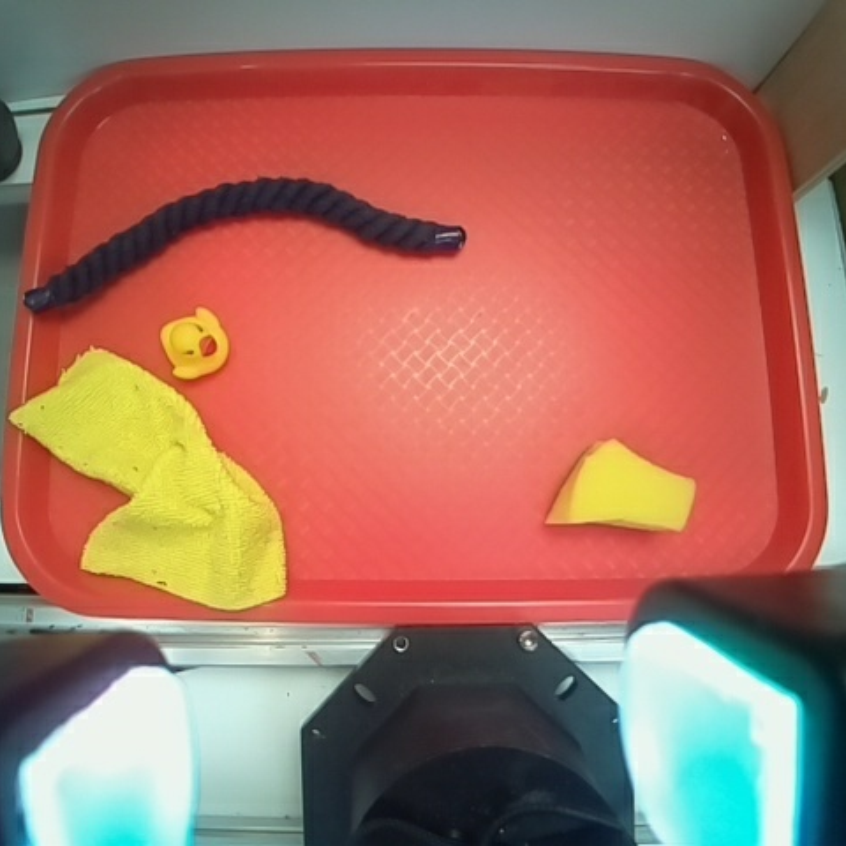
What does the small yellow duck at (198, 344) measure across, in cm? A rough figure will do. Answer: about 3cm
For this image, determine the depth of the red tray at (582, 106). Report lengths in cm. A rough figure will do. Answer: about 33cm
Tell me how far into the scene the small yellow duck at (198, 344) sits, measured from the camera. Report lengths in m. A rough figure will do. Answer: about 0.30m
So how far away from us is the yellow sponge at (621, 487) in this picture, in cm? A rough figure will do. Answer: about 29cm
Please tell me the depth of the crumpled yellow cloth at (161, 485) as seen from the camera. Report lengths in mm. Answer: about 271mm
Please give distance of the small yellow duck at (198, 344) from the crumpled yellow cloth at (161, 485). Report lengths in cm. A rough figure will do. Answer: about 8cm
